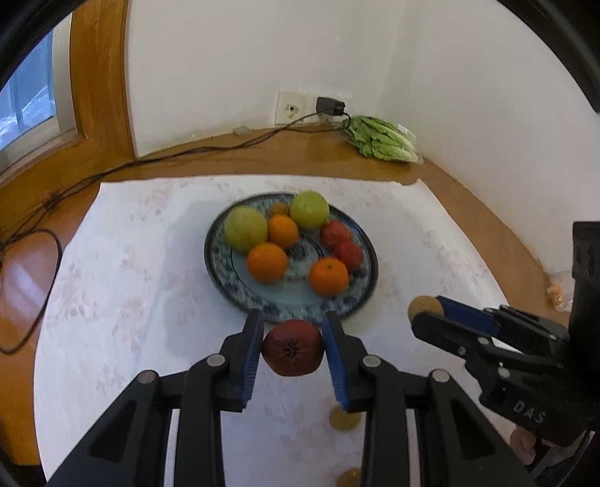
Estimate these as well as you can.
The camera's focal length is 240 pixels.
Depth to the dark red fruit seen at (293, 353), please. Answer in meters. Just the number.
0.098

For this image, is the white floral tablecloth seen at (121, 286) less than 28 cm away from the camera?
Yes.

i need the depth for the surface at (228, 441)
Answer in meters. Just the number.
0.114

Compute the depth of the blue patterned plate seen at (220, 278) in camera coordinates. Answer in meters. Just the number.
0.191

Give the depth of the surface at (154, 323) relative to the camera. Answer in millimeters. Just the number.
162

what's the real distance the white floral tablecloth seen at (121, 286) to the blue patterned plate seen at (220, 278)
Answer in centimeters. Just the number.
10.4

